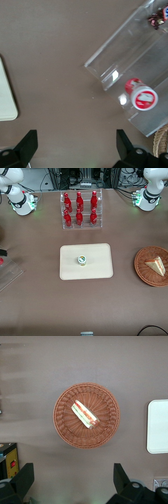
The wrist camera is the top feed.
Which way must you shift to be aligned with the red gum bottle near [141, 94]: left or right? right
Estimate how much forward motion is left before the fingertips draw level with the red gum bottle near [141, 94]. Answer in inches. 6 inches
